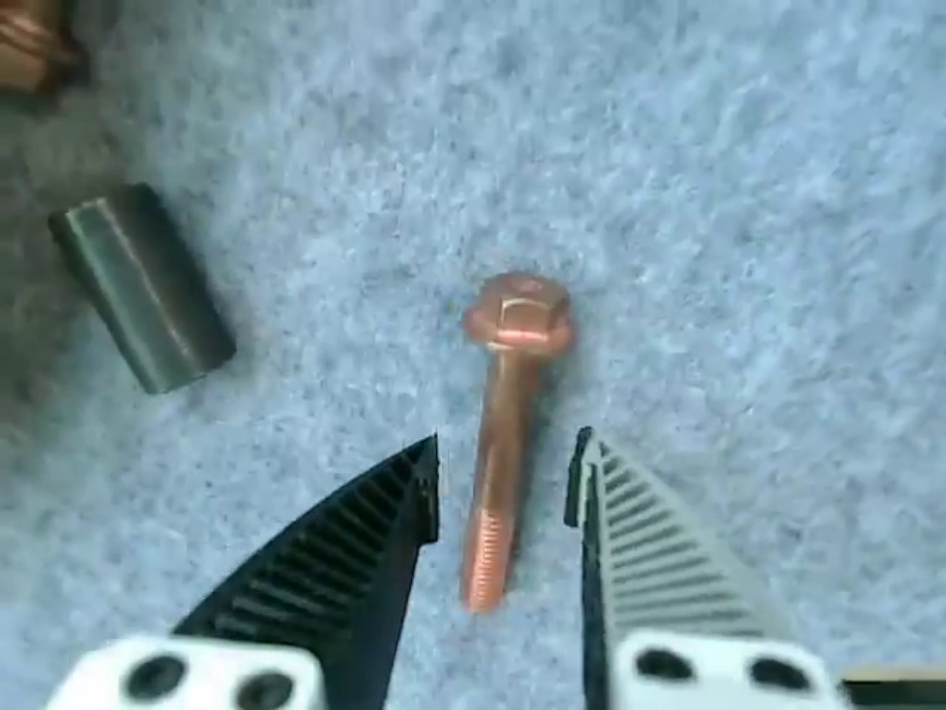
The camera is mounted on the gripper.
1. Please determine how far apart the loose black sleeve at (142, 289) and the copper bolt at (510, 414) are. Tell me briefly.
Just about 68 mm.
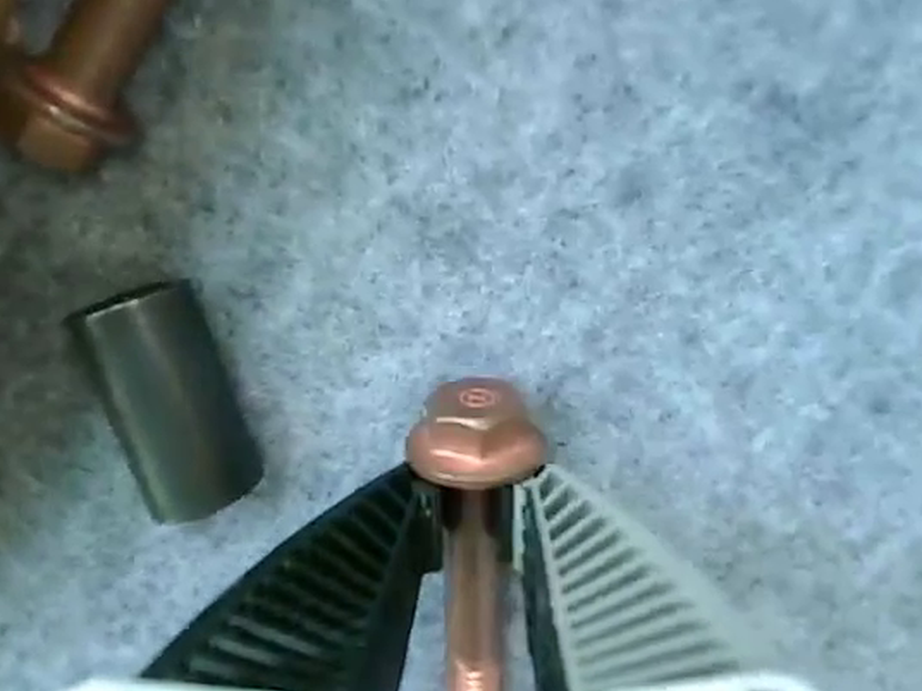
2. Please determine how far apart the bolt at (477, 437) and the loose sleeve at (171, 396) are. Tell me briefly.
Just about 41 mm.
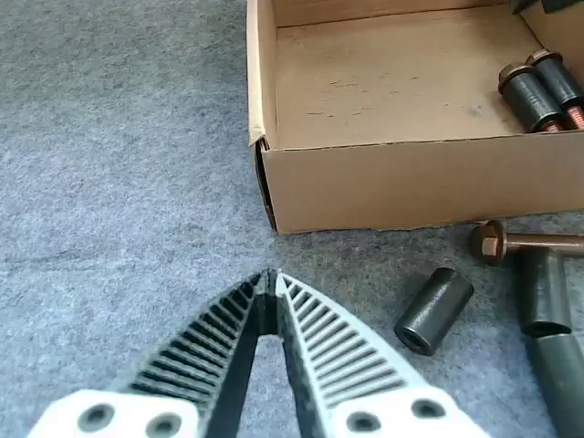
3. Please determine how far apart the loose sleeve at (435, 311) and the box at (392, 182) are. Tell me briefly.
Just about 55 mm.
